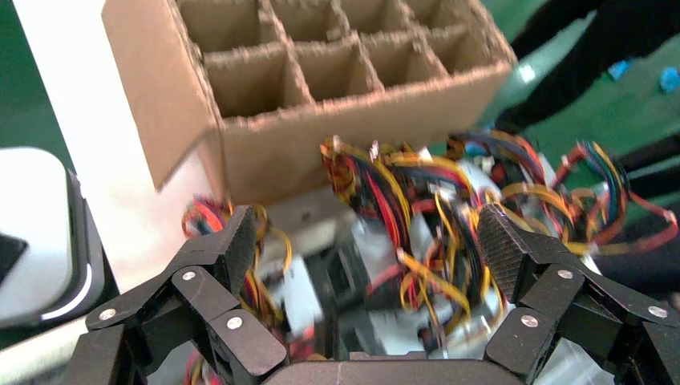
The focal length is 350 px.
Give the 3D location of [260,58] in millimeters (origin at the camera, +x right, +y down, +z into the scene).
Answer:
(-88, -148, 374)

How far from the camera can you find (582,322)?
0.09 m

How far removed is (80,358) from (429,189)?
308mm

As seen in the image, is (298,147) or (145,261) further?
(145,261)

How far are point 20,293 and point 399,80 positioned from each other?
971 millimetres

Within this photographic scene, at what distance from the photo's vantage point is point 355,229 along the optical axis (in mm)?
348

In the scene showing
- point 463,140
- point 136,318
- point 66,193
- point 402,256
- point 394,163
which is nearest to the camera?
point 136,318

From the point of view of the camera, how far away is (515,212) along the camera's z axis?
37.5 centimetres

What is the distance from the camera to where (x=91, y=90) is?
54.0 cm

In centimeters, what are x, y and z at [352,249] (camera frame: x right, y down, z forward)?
(1.0, 5.4, 35.9)

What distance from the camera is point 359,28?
0.51 m

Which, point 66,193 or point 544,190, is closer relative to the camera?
point 544,190

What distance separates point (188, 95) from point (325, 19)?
23.8 cm

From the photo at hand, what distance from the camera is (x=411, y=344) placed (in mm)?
328

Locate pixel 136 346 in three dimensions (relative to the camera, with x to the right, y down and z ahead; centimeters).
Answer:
(-5.2, 3.8, 8.7)

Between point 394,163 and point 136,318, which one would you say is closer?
point 136,318

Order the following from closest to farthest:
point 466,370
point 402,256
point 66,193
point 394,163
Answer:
1. point 466,370
2. point 402,256
3. point 394,163
4. point 66,193

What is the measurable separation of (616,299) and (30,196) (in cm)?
115.7

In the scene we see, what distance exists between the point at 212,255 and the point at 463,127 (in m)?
0.42

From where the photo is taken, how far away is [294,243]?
392 mm

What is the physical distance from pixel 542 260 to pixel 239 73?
35.7 centimetres

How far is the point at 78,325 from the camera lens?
1.036 ft

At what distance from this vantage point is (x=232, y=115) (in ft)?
1.45
